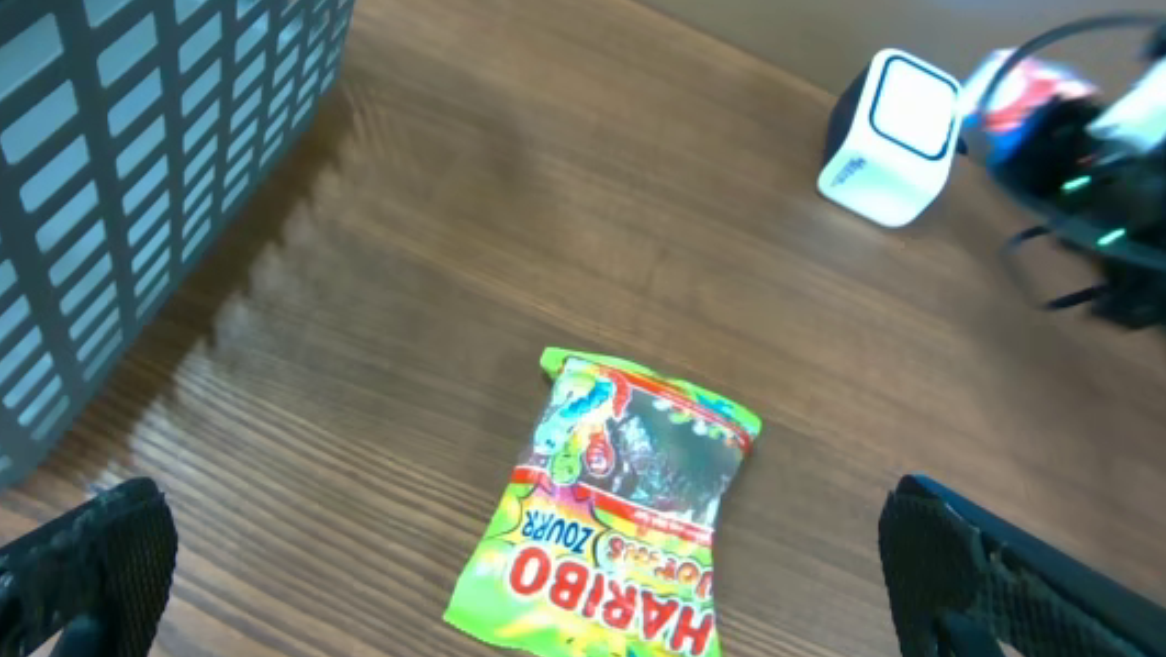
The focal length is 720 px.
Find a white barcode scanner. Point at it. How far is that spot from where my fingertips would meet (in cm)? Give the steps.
Where the fingertips would meet: pixel (524, 517), depth ≈ 9.5 cm
White barcode scanner: pixel (892, 128), depth ≈ 57.5 cm
Ahead = object depth - fingertip depth = 57.5 - 9.5 = 48.0 cm
Right of the fingertips ≈ 29.3 cm
Down from the fingertips ≈ -14.4 cm
Straight-line distance = √(ahead² + right² + down²) = √(48.0² + 29.3² + (-14.4)²) = 58.1 cm
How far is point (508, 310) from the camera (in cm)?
45.7
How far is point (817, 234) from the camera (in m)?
0.582
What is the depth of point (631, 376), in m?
0.407
